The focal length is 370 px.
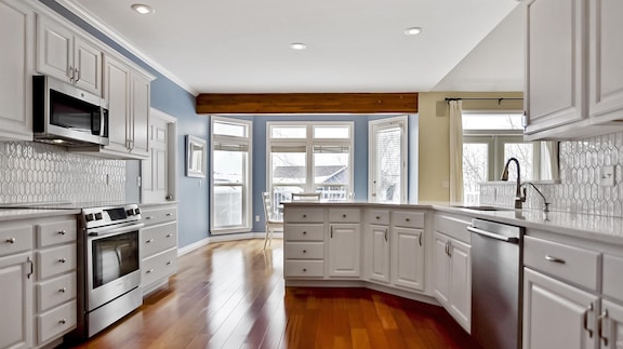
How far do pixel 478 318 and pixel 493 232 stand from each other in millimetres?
545

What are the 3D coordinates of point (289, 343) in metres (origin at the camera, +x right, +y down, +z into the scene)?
(-0.14, 1.08, 2.39)

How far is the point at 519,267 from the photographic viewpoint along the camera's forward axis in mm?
1708

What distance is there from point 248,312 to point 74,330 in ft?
3.77

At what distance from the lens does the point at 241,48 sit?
4020 mm

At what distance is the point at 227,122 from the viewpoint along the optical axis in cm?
680

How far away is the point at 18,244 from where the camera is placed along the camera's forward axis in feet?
6.64

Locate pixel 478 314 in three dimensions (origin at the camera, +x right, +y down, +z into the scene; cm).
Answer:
(96, 81, 211)

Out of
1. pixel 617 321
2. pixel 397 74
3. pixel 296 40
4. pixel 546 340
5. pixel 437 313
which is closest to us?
pixel 617 321

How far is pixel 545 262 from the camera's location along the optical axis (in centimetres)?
152

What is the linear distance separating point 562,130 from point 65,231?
9.56 ft

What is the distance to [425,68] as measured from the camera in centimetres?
465

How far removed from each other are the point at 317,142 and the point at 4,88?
17.3ft

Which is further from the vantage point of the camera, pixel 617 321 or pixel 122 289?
pixel 122 289

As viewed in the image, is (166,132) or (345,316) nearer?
(345,316)

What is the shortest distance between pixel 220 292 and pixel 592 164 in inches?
121

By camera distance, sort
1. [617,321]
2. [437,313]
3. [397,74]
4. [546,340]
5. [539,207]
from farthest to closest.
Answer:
[397,74] → [437,313] → [539,207] → [546,340] → [617,321]

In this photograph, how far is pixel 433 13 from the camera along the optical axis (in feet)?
10.5

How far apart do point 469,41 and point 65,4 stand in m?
3.66

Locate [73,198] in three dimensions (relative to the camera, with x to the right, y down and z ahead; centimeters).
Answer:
(-197, 20, 316)

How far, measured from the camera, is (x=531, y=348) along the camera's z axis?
161 cm

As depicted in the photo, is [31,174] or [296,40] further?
[296,40]

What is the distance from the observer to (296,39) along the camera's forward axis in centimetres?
379
